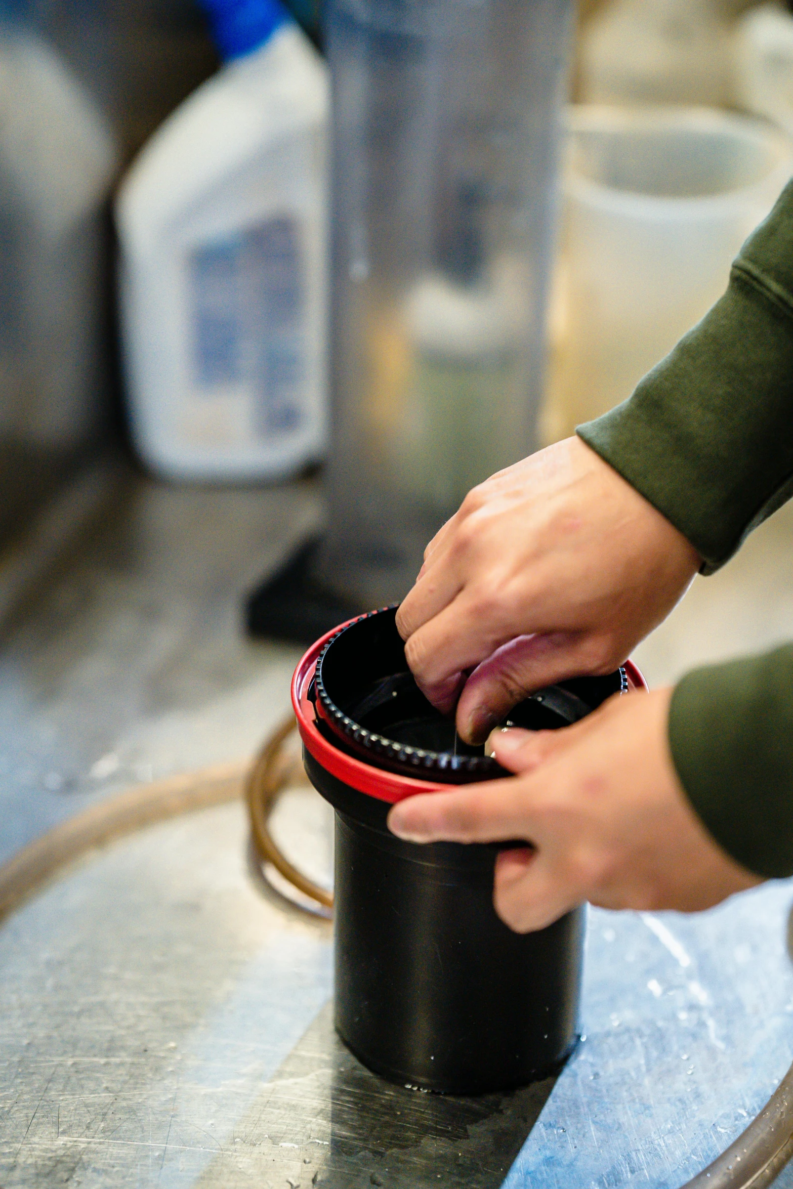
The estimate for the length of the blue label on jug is 13.7 centimeters.
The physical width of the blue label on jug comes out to 7.3 centimeters.
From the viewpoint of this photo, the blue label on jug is 121.8 centimeters away.
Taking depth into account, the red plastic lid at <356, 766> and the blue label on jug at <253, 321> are 65.7 centimeters apart.
